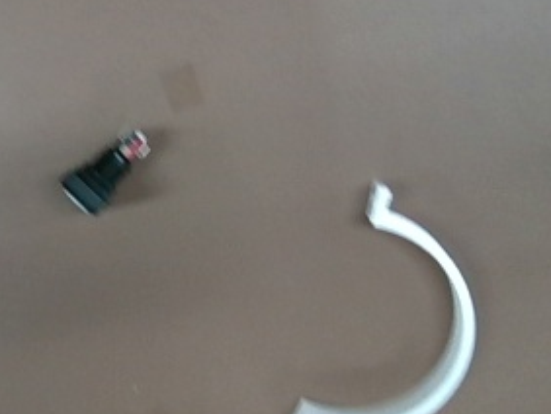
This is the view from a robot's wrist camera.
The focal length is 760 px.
3D distance between the spot at pixel (303, 250) and the spot at pixel (270, 116): 0.097 metres.
sensor-to-spot at pixel (270, 116) distance: 0.522 metres.
the spot at pixel (389, 77) z-depth: 0.519 metres.
the spot at pixel (260, 102) camera range: 0.520 metres.
the spot at pixel (98, 319) camera distance: 0.548 metres.
